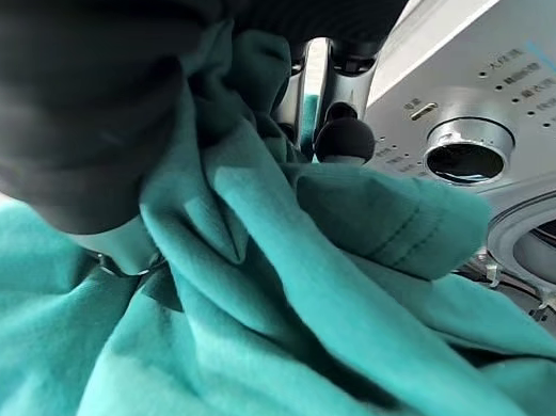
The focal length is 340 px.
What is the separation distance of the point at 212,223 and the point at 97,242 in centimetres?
2.7

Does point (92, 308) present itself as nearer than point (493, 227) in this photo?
Yes

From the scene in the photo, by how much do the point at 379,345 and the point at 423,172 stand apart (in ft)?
0.933

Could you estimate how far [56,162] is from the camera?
0.181 feet

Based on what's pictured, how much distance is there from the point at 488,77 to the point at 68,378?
0.264m

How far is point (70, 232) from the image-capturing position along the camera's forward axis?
0.069 meters

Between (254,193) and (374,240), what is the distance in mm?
35

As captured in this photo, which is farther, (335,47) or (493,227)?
(493,227)

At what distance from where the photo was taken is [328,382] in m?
0.070

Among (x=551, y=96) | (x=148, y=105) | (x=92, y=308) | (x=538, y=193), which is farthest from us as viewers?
(x=538, y=193)

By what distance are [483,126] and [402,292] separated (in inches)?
8.55

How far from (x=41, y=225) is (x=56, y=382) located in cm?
3.8

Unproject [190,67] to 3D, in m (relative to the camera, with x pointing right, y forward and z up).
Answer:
(-0.017, 0.064, 0.026)

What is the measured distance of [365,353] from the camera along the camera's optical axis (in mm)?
69

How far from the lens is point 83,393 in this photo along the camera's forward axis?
0.246 feet

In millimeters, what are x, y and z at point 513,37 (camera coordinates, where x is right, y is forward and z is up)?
(128, 200, 93)

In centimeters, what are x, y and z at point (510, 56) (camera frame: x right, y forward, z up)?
(13.3, 20.9, 8.7)

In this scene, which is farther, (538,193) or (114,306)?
(538,193)

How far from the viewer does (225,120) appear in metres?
0.074

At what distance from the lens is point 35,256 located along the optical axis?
80mm

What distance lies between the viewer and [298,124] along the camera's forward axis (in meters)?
0.121

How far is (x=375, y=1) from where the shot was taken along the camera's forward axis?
82 mm

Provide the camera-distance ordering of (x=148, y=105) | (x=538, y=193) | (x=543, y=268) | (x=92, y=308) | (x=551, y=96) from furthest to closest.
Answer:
(x=543, y=268)
(x=538, y=193)
(x=551, y=96)
(x=92, y=308)
(x=148, y=105)
